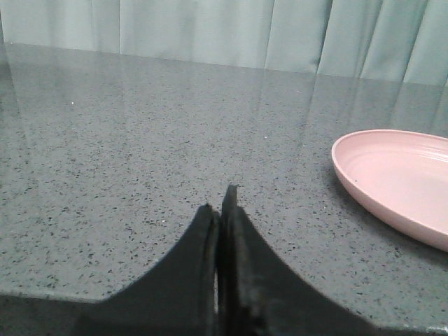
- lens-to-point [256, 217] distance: 25 centimetres
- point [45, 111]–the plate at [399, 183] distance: 39 centimetres
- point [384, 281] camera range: 21 centimetres
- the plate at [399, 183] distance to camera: 31 centimetres
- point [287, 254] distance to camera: 22 centimetres
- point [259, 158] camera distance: 34 centimetres
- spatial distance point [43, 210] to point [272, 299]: 22 centimetres
